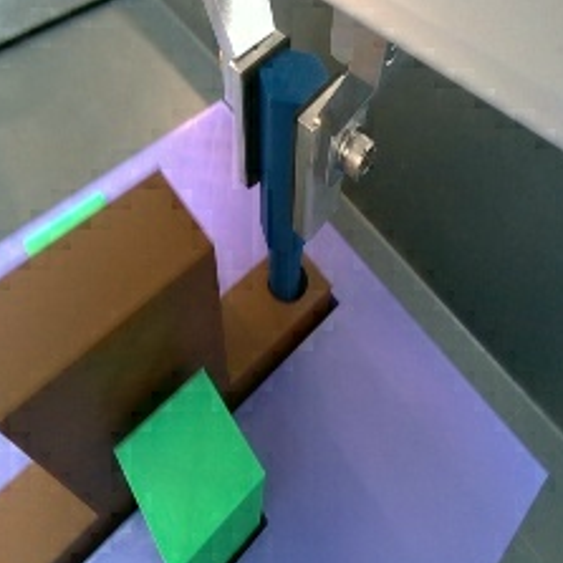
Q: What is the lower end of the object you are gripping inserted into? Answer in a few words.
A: A hole in the brown piece
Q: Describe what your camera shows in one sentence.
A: Metal gripper fingers hold a peg upright with its tip in a hole in a brown piece, beside a larger brown block and a smaller coloured block on a purplish surface.
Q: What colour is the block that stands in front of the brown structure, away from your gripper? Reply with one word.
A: Green
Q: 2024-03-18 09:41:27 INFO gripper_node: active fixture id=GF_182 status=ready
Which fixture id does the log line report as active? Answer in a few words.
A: GF_182
Q: Find the real distance, not the image one, between the board at x=102, y=364 and the peg at x=281, y=188. No need to be exact.
A: About 3 inches
